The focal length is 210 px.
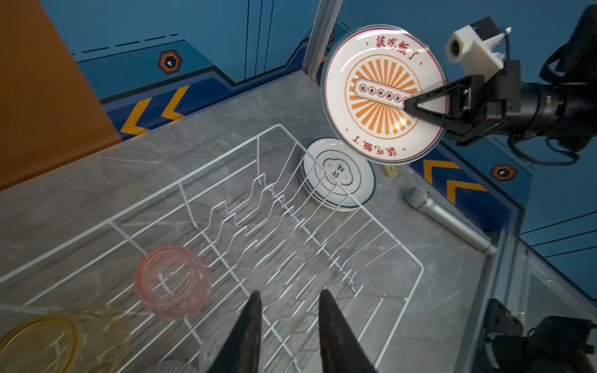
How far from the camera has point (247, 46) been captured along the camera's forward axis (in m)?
0.516

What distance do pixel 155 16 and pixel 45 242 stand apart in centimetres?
37.0

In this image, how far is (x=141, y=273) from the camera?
9.11 inches

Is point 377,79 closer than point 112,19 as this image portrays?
Yes

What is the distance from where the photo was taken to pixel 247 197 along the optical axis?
0.428 m

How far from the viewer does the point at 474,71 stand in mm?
283

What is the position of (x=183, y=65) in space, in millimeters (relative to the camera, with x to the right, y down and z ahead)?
(-221, -227, 431)

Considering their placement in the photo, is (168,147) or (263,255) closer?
(263,255)

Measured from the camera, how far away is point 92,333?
0.210 m

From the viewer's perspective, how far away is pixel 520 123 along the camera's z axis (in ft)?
0.809

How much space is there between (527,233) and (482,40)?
540mm

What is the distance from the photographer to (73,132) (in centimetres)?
37.0

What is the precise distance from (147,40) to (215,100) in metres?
0.203

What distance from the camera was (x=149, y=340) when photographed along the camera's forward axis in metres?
0.290

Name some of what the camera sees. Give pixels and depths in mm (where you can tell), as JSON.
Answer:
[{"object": "yellow tumbler", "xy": [48, 342], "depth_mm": 189}, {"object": "pink tumbler", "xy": [173, 280]}]

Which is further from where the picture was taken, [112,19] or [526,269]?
[526,269]

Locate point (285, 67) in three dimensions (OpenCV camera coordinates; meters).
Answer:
(-0.018, -0.347, 0.671)

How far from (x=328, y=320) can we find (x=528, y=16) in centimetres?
62.0
